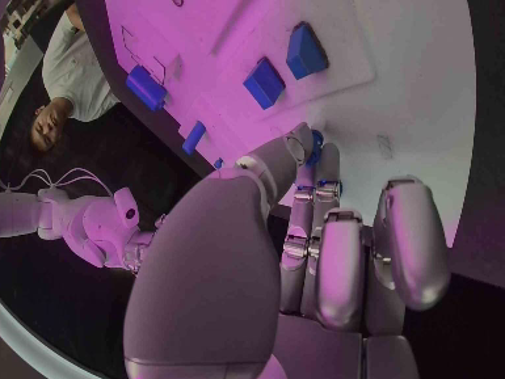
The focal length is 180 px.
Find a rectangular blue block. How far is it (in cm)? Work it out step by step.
Pixel: (264, 81)
Endpoints: (254, 70), (277, 99)
Span in the image = √((277 - 254)² + (99 - 70)²) = 37 px
Actual span ≈ 2.1 cm
Depth = focal length × actual span / span in the image = 180 × 2.1 / 37 = 10.2 cm
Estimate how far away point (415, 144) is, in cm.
9.3
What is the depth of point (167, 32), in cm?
12.1
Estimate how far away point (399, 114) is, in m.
0.086
